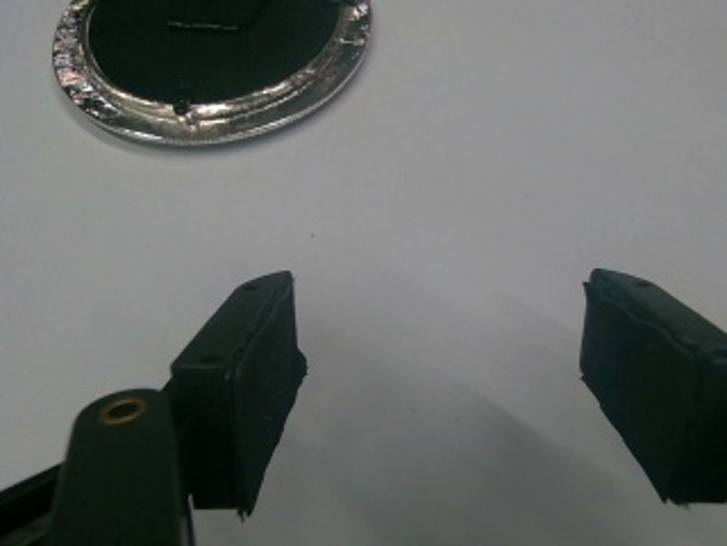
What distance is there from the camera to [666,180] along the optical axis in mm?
173

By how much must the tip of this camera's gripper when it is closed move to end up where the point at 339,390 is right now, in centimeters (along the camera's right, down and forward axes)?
(-2.3, 2.2, 1.1)

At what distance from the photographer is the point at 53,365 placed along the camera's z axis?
125mm

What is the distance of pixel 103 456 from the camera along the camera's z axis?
0.057 metres

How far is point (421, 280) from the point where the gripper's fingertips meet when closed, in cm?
3.2

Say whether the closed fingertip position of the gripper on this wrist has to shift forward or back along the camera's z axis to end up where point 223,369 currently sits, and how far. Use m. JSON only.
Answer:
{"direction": "back", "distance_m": 0.046}

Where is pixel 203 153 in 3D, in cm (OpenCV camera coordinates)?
(-5.4, -4.1, 17.3)

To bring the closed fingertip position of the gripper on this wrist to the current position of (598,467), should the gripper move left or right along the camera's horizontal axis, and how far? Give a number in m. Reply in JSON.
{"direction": "right", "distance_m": 0.038}

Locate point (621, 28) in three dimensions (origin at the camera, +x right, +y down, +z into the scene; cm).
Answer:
(13.2, -12.5, 24.2)

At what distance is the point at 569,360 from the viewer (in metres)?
0.128

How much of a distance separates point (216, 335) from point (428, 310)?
2.93 inches

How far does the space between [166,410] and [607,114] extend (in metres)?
0.200

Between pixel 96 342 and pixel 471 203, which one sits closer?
pixel 96 342

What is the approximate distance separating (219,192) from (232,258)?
0.028 metres

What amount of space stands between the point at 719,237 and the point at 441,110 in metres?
0.109

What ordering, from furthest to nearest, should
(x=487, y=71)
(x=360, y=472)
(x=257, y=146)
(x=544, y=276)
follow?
(x=487, y=71)
(x=257, y=146)
(x=544, y=276)
(x=360, y=472)

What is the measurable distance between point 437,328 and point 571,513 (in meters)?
0.054

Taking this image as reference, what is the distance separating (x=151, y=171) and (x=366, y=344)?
0.311 ft

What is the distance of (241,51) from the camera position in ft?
0.634

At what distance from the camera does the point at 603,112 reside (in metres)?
0.197

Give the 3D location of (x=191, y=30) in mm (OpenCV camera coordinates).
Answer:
(-67, -95, 198)

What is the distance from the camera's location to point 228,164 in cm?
17.0

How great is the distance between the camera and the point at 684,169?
0.582 ft

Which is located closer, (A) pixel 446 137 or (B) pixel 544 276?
(B) pixel 544 276

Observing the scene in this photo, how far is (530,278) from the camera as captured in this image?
0.473 feet

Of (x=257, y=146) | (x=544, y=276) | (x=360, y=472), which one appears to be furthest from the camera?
(x=257, y=146)

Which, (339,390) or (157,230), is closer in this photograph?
(339,390)
